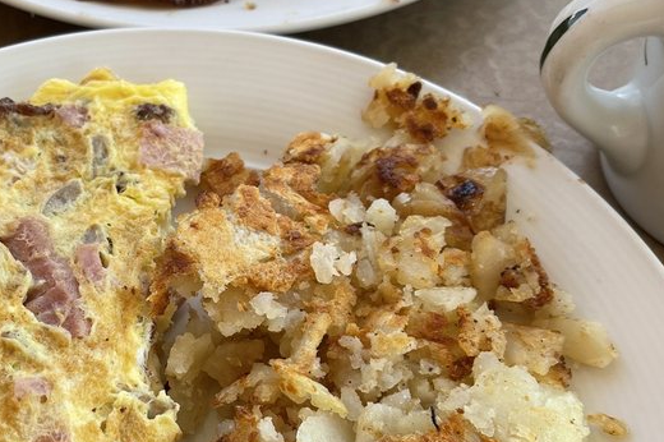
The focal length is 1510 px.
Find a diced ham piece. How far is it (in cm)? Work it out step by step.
Location: (49, 279)
Endpoints: (21, 221), (77, 337)
Span in the image = √((77 - 21)² + (337 - 221)²) = 129 px
Real span ≈ 3.2 cm
Depth = focal length × real span / span in the image = 1510 × 3.2 / 129 = 37.5 cm
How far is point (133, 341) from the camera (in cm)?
37.4
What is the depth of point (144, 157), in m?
0.404
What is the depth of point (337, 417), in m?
0.363
